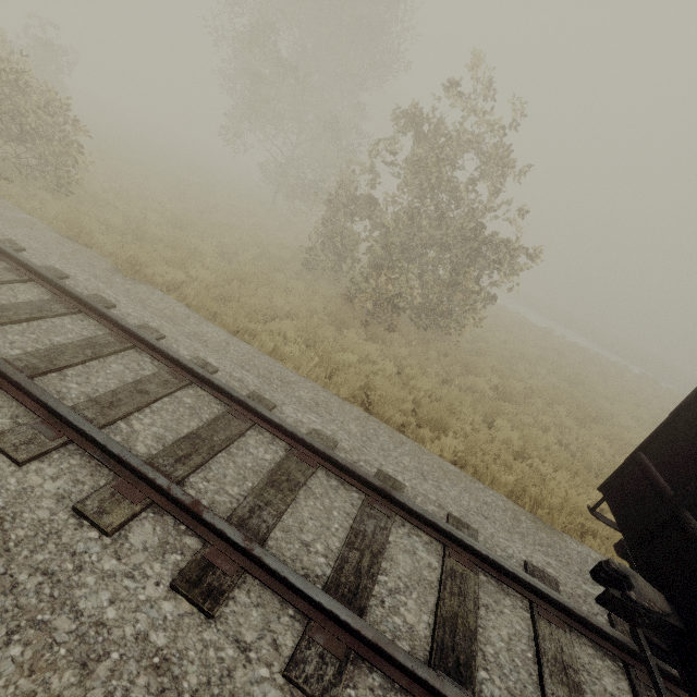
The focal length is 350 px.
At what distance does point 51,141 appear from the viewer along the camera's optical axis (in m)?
9.34

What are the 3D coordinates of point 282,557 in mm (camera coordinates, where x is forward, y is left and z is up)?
(3186, 602, -1906)

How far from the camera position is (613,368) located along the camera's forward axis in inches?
854

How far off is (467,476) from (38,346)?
627 cm

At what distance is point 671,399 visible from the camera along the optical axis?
20.7 metres

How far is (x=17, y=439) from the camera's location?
310 centimetres

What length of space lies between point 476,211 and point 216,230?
9332 mm

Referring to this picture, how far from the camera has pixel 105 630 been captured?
7.70 feet

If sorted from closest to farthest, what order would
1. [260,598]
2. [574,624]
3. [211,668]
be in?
[211,668], [260,598], [574,624]

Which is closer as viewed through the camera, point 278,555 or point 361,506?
point 278,555

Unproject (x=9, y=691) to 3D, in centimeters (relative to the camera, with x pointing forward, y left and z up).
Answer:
(203, 198, -200)

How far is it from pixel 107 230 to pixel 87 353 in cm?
736

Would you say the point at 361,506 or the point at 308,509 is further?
the point at 361,506

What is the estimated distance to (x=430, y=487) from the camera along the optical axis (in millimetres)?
4977

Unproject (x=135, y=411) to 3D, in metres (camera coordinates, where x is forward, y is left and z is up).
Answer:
(3.92, 2.40, -0.71)

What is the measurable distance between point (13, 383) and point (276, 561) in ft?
10.3

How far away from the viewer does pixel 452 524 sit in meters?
4.32

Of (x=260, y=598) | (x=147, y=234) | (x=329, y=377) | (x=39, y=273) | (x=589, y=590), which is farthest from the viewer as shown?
(x=147, y=234)

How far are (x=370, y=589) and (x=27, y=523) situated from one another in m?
2.84

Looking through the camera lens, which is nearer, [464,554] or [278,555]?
[278,555]

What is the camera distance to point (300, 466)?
13.6 feet
